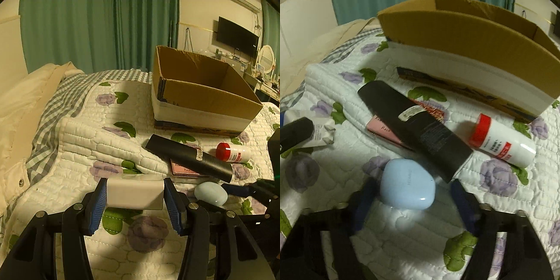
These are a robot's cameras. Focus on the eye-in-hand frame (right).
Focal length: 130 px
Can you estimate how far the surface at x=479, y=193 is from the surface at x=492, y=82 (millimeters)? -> About 112 mm.
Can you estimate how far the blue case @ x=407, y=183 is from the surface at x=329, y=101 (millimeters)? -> About 146 mm.
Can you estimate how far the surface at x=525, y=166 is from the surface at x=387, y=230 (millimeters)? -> About 151 mm.
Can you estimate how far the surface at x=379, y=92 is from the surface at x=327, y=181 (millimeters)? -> About 106 mm.
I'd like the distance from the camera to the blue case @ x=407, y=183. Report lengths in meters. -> Roughly 0.095 m.
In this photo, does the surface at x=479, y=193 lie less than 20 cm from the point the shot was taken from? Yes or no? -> yes
